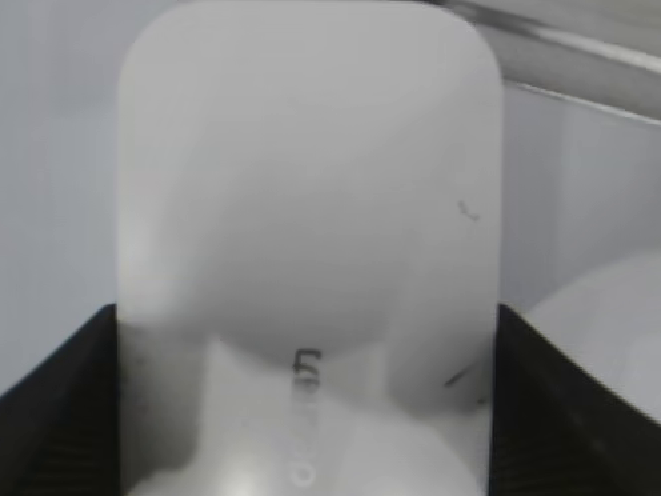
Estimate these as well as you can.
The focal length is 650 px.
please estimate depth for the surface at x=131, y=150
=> 10.0 centimetres
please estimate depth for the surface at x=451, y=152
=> 10.2 centimetres
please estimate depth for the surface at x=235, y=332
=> 10.5 centimetres
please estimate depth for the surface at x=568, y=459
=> 8.3 centimetres
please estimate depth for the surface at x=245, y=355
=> 10.5 centimetres
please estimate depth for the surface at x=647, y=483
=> 7.0 centimetres
